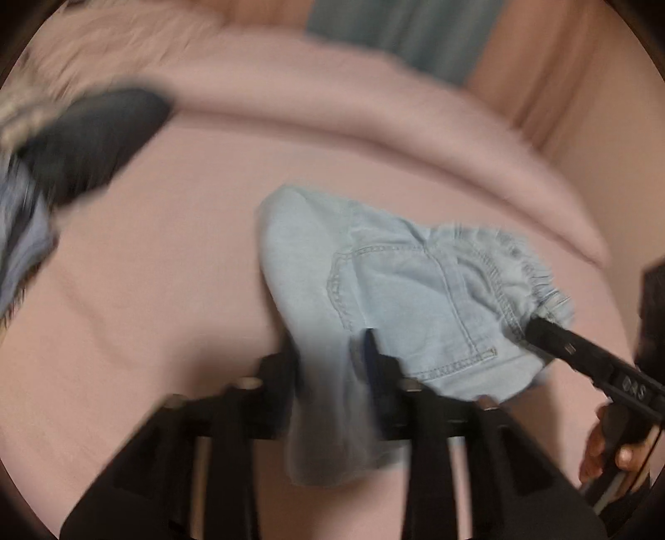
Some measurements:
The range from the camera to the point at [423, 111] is fourteen inches.
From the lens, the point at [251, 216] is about eight inches away.
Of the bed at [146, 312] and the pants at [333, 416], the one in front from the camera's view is the pants.
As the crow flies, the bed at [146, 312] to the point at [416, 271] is seven inches.
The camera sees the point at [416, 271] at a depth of seven inches.
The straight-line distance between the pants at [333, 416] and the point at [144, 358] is four inches.
